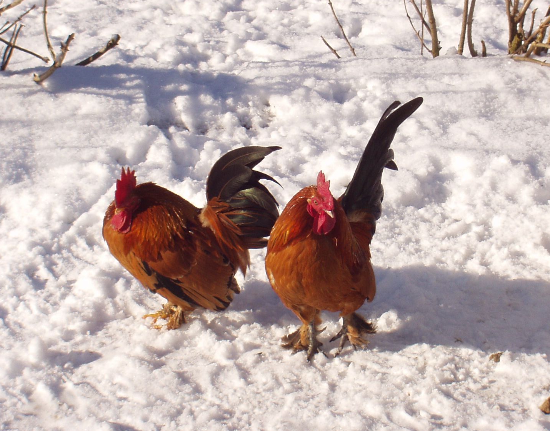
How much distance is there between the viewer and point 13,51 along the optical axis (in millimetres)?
5325

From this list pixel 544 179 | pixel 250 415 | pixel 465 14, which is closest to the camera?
pixel 250 415

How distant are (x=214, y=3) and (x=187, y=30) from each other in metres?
0.73

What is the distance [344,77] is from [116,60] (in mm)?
2467

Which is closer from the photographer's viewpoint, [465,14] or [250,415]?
[250,415]

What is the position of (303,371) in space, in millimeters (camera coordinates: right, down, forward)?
(173, 943, 3005)

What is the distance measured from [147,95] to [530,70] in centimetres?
405

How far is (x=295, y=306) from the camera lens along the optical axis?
2.99 m

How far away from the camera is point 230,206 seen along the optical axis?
338 centimetres

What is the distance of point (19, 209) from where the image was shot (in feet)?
12.8

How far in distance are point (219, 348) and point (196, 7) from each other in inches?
189

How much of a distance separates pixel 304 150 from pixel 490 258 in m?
1.86

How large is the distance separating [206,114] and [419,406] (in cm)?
341

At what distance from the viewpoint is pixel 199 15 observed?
6.23 meters

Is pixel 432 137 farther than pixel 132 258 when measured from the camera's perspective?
Yes

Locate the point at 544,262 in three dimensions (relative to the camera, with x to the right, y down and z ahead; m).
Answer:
(1.99, 0.35, 3.69)

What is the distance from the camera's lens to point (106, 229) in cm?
316

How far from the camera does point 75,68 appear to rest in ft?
16.7

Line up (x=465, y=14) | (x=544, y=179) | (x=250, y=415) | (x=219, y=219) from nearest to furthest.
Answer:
1. (x=250, y=415)
2. (x=219, y=219)
3. (x=544, y=179)
4. (x=465, y=14)

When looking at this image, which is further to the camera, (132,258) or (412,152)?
(412,152)

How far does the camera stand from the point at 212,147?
4.62 metres

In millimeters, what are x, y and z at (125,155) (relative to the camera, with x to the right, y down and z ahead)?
(-1375, -549, 4529)

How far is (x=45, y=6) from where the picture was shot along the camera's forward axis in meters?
4.43
